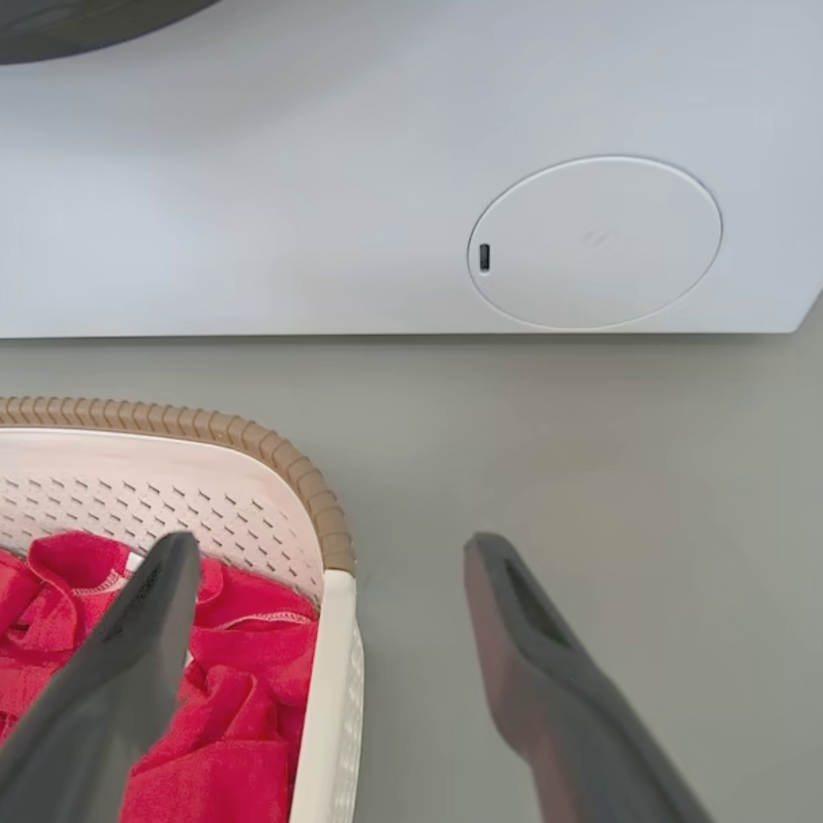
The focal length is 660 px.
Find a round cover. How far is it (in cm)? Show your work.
Pixel: (595, 240)
Edge pixels: (468, 242), (719, 242)
Apparent span = 719 − 468 = 251 px
Actual span ≈ 9.9 cm
Depth = focal length × actual span ÷ apparent span = 660 × 9.9 ÷ 251 = 26.0 cm
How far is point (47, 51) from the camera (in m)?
0.203
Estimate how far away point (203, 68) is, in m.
0.233
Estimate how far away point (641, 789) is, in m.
0.065
